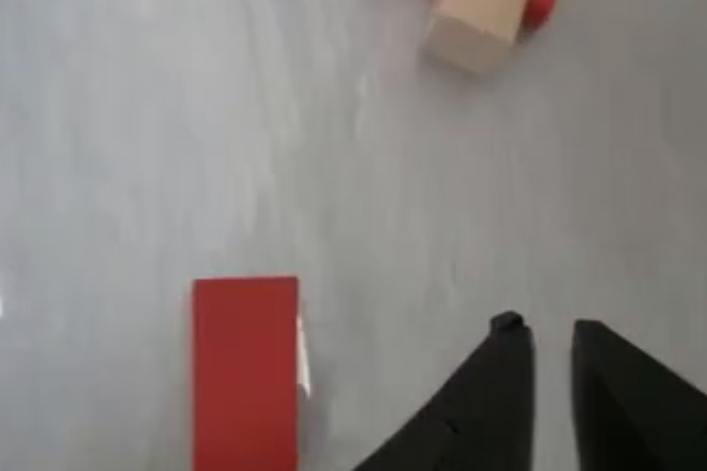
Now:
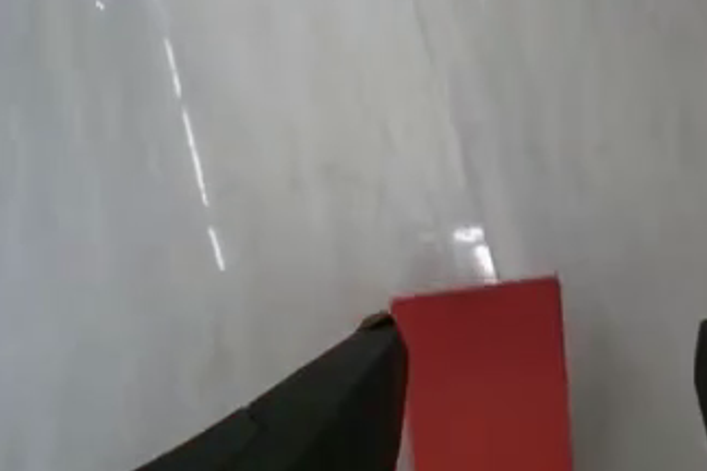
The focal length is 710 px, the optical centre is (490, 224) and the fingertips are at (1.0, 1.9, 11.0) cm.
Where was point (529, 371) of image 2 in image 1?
[273, 337]
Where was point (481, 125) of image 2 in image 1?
[270, 196]
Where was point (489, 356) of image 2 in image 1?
[252, 326]
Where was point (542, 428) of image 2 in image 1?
[279, 373]
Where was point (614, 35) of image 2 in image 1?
[363, 147]
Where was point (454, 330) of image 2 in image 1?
[231, 305]
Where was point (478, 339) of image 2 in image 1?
[246, 316]
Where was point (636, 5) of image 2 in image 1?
[379, 128]
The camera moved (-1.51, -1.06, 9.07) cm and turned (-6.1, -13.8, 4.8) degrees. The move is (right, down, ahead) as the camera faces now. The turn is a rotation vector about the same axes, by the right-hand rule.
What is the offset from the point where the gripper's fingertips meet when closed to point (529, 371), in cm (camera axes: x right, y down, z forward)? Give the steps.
In image 1: (273, 337)
Lens distortion: small
With the camera's turn undone = (273, 337) rotated by (6.1, 13.8, -4.8) degrees = (458, 267)
Shift in y = 267 - 371 = -104 px
Pixels from centre = 267 - 224 = 43 px
Depth = (focal length * move down - pixels from centre * move ahead) / shift = (710 * (-1.06) - 43 * 9.07) / (-104) = (-752.6 - 390.01) / (-104) = -1142.61 / (-104) = 11.0 cm
Right of the camera = (x - centre x) * depth / focal length = (529 - 490) * 11.0 / 710 = 0.6 cm
Down from the camera = (y - centre y) * depth / focal length = (371 - 224) * 11.0 / 710 = 2.3 cm
From the fingertips = (right, down, depth) - fingertips = (0.6, 2.3, 11.0) - (1.0, 1.9, 11.0) = (-0.4, 0.4, 0.0) cm
Would the fingertips close on that exact spot? yes
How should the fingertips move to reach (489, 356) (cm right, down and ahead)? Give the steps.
In image 1: (252, 326)
Lens distortion: small
With the camera's turn undone = (252, 326) rotated by (6.1, 13.8, -4.8) degrees = (438, 258)
Shift in y = 258 - 356 = -98 px
Pixels from centre = 258 - 224 = 34 px
Depth = (focal length * move down - pixels from centre * move ahead) / shift = (710 * (-1.06) - 34 * 9.07) / (-98) = (-752.6 - 308.38) / (-98) = -1060.98 / (-98) = 10.8 cm
Right of the camera = (x - centre x) * depth / focal length = (489 - 490) * 10.8 / 710 = 0.0 cm
Down from the camera = (y - centre y) * depth / focal length = (356 - 224) * 10.8 / 710 = 2.0 cm
From the fingertips = (right, down, depth) - fingertips = (0.0, 2.0, 10.8) - (1.0, 1.9, 11.0) = (-1.0, 0.1, -0.2) cm
Would the fingertips close on that exact spot? yes
